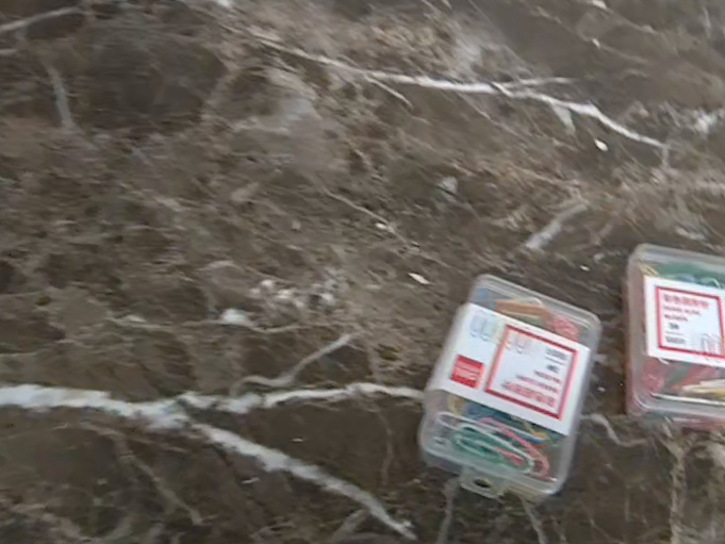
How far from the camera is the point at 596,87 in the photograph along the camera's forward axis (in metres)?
0.36

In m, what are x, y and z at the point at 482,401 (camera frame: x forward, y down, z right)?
(0.242, 0.042, 0.042)

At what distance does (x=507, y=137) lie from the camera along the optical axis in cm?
34.3

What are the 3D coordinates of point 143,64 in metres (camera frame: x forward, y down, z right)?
(0.353, -0.082, -0.087)

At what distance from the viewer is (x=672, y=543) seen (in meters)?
0.24

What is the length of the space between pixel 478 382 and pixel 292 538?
7.6 cm

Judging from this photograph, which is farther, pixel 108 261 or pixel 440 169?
pixel 440 169

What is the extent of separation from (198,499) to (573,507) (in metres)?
0.13

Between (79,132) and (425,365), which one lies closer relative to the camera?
(425,365)

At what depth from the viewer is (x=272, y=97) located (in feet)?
1.14

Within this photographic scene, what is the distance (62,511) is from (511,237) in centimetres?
18.4

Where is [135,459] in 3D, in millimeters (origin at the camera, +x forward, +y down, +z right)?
(259, 57, -68)

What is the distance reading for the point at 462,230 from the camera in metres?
0.31

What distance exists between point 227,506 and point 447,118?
0.621 feet

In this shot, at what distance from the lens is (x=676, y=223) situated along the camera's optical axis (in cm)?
31.9

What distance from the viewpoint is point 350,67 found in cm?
36.0

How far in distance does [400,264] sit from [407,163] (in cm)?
5.2

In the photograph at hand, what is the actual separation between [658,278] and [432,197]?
10.5 centimetres

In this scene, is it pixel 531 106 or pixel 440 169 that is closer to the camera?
pixel 440 169

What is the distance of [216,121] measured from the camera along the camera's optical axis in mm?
338

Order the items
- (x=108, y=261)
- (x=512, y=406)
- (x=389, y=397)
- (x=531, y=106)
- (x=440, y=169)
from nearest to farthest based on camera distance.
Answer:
(x=512, y=406) → (x=389, y=397) → (x=108, y=261) → (x=440, y=169) → (x=531, y=106)

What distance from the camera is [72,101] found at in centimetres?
34.0

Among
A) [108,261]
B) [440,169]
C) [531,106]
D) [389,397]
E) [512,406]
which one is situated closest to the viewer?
[512,406]
